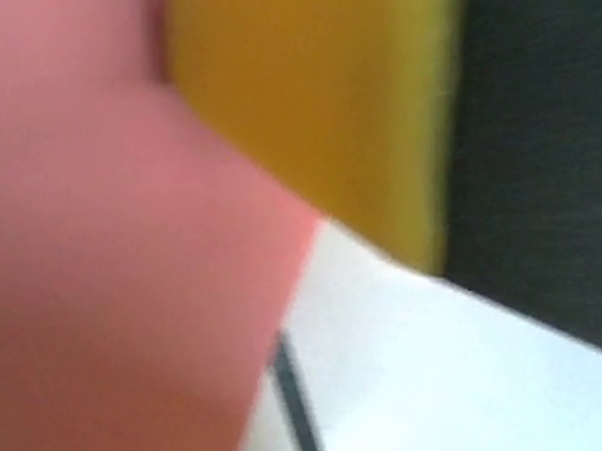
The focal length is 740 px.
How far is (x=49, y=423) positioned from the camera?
8.6 centimetres

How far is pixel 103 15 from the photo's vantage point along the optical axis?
8.4 cm

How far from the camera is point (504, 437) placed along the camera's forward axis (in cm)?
13.9

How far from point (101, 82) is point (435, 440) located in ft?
0.269

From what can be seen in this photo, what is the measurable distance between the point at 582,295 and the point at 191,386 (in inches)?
2.13

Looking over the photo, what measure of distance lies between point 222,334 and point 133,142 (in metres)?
0.028

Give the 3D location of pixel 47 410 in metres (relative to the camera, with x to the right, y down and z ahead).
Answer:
(-0.029, 0.021, 0.085)

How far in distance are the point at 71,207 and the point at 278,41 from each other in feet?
0.104

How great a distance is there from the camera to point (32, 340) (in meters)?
0.083

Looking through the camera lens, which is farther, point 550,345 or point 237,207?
point 550,345

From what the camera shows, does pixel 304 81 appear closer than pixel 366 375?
Yes

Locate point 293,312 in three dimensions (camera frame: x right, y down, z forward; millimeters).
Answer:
(-1, 12, 105)

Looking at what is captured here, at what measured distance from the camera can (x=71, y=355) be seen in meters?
0.086

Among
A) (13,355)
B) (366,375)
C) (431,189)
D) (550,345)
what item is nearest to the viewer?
(431,189)

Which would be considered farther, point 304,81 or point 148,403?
point 148,403

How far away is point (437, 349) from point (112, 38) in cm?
7.3

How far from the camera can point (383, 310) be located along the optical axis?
115mm

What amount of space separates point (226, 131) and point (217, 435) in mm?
43

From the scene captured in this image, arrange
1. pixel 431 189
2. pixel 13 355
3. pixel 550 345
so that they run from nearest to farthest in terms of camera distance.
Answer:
pixel 431 189, pixel 13 355, pixel 550 345

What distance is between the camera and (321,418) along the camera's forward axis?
0.110m

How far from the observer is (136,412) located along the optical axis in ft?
0.302

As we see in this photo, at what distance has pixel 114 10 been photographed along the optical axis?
0.279 feet

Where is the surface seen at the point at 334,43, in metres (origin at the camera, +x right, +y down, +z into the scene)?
(0.003, -0.016, 0.064)
